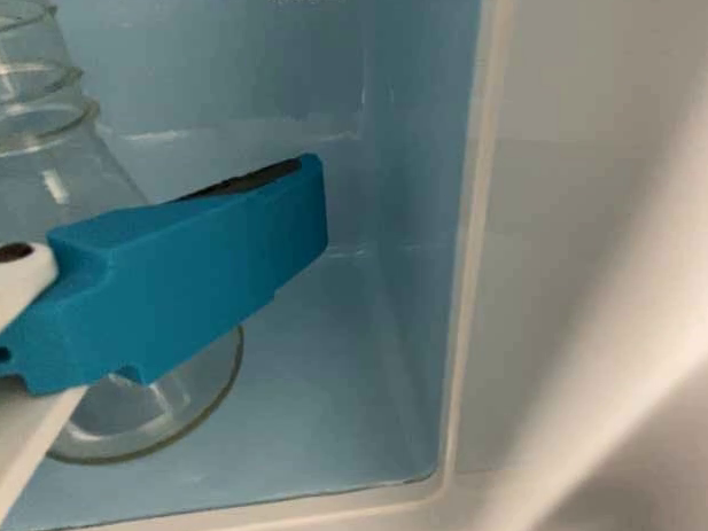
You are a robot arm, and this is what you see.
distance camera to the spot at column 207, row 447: 18.7 cm
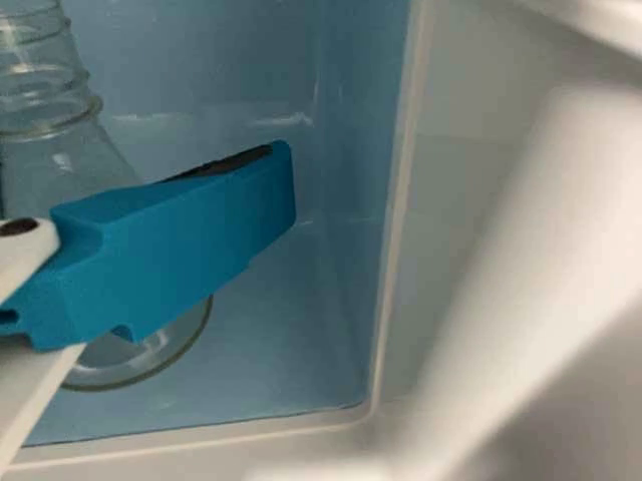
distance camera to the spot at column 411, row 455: 13.8 cm
